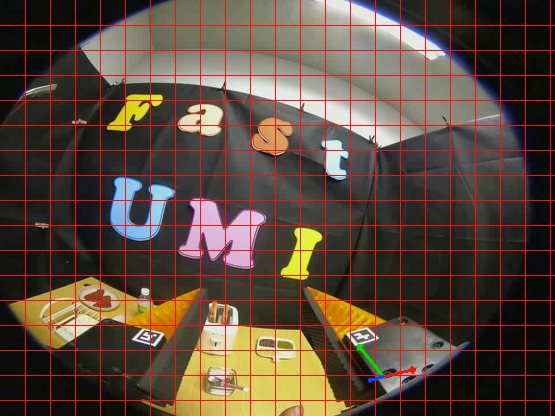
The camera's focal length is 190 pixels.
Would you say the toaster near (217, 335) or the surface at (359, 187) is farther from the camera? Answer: surface at (359, 187)
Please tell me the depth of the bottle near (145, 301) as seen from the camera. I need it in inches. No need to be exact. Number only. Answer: 17
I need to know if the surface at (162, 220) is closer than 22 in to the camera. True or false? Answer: false
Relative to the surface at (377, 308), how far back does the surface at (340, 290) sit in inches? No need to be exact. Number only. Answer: 8
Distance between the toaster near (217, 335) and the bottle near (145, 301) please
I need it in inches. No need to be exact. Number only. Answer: 11
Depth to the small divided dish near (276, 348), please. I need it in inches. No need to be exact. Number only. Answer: 21
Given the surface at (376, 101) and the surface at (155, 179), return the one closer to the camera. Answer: surface at (155, 179)
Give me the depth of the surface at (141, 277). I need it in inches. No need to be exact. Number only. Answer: 26
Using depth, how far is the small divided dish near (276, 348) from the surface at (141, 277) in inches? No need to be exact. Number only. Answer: 28
